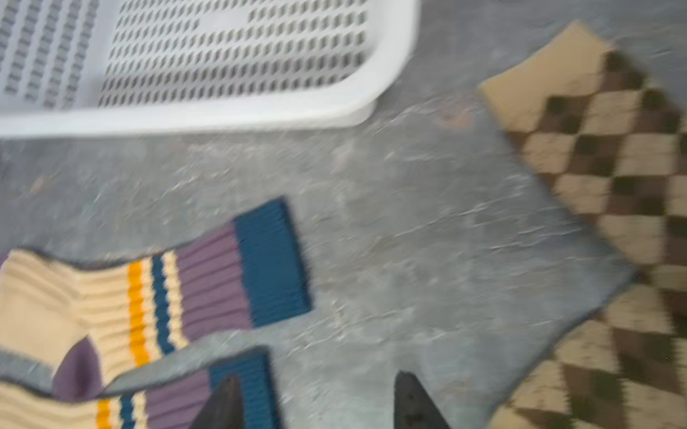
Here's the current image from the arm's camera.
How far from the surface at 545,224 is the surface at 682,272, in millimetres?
My estimate is 59 millimetres.
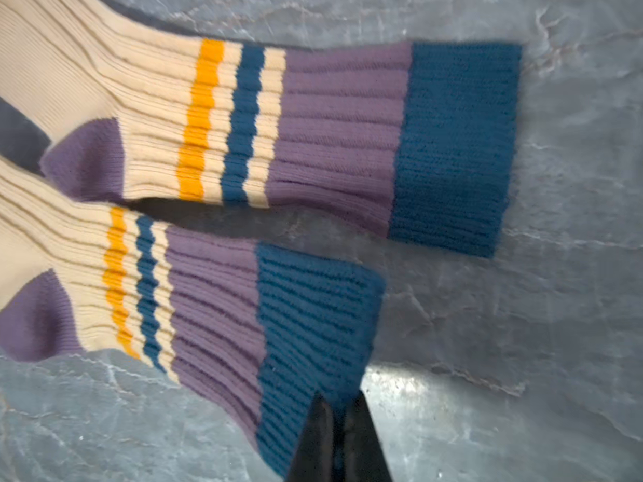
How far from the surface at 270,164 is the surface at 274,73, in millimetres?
My estimate is 39 millimetres.
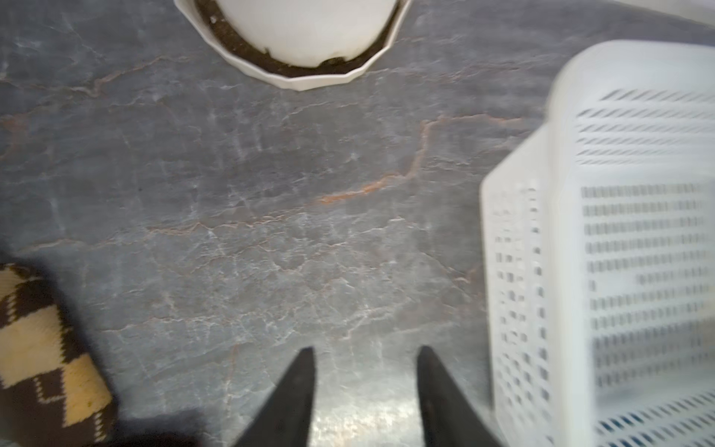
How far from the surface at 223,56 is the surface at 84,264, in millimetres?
My estimate is 154 millimetres.
